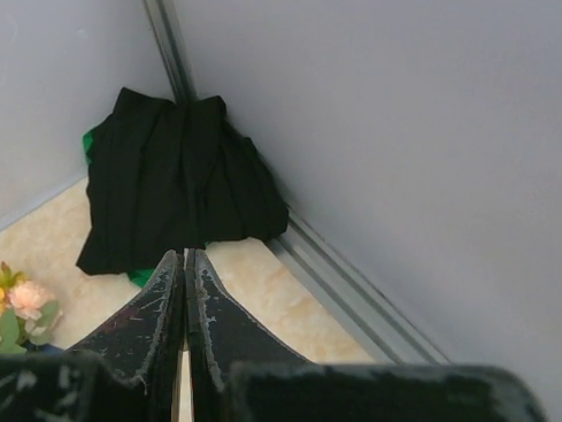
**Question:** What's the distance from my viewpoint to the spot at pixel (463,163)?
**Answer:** It's roughly 15.4 inches from the lens.

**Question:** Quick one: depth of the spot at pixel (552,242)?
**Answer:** The camera is 14.6 inches from the spot at pixel (552,242).

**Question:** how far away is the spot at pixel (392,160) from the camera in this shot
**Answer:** Estimated at 18.2 inches.

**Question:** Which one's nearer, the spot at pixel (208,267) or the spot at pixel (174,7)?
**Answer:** Going with the spot at pixel (208,267).

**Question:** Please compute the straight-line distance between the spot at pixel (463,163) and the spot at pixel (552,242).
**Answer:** About 3.0 inches, straight-line.

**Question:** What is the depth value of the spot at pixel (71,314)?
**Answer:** I'd estimate 24.7 inches.

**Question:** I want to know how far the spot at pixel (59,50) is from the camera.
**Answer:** The depth is 24.4 inches.

